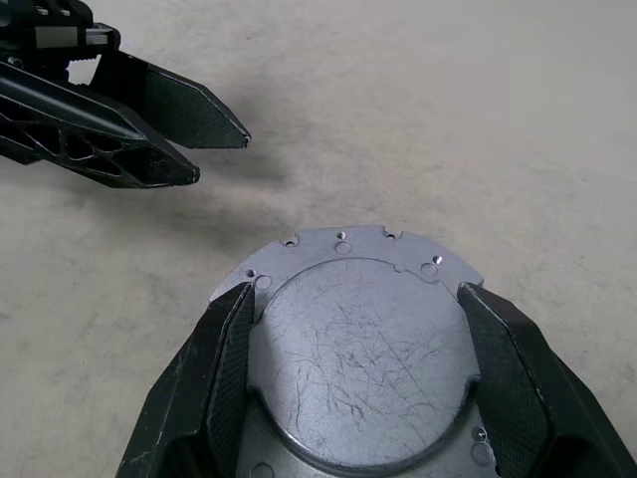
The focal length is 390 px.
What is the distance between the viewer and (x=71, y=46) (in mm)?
147

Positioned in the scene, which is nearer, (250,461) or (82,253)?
(250,461)

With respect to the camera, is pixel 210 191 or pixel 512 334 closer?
pixel 512 334

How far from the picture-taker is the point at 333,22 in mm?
290

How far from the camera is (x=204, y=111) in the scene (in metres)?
0.16

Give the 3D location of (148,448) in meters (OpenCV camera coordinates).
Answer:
(-0.025, 0.032, 0.060)

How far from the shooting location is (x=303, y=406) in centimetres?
8.3

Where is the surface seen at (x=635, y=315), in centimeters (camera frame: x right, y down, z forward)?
(10.4, 2.5, 12.6)

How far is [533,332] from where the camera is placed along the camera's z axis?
7.9 centimetres

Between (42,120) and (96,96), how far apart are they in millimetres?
17

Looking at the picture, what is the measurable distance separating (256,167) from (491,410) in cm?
13.8

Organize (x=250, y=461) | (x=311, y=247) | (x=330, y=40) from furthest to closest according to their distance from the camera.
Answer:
(x=330, y=40) > (x=311, y=247) > (x=250, y=461)

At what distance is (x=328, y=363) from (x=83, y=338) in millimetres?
84

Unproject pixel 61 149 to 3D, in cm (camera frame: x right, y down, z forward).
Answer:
(-7.7, -2.7, 12.0)

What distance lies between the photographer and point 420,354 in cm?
9.0

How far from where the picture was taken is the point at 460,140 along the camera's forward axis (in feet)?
0.62

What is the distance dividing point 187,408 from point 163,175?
8.2 centimetres

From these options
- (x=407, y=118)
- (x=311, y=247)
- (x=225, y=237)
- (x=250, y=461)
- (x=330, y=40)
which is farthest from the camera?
(x=330, y=40)

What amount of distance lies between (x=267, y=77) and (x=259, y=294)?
17.4cm

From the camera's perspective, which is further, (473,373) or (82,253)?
(82,253)

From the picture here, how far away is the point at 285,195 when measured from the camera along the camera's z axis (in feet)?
0.55

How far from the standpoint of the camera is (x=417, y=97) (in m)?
0.22

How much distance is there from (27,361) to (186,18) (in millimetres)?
284
